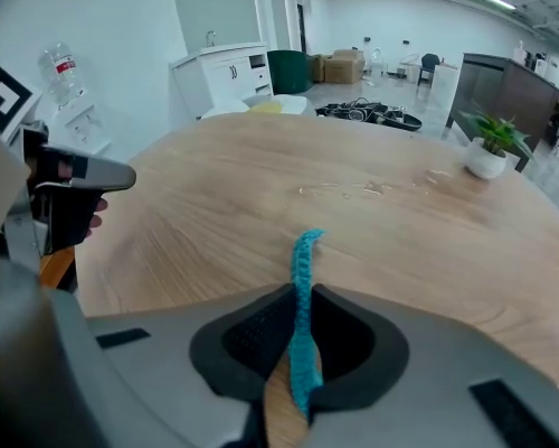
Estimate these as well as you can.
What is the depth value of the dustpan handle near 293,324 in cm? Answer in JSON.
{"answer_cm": null}
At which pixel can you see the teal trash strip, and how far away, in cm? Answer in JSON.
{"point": [304, 279], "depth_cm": 11.5}
